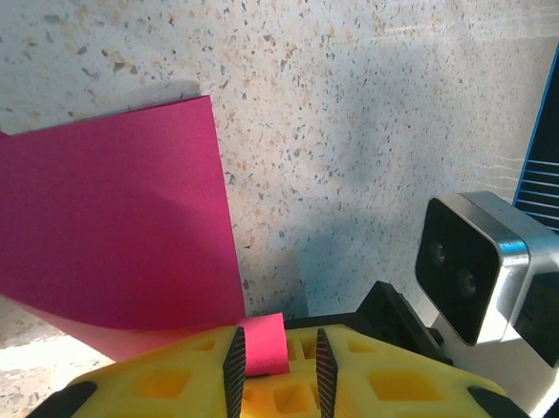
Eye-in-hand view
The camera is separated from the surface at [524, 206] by 65.9 cm.
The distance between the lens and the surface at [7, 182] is 8.1 cm.
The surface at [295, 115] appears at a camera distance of 15.0 cm.
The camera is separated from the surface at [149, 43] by 9.9 cm.
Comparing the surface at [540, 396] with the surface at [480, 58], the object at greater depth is the surface at [480, 58].
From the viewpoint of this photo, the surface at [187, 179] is 11.6 cm away.
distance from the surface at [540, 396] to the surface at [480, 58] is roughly 28.3 cm
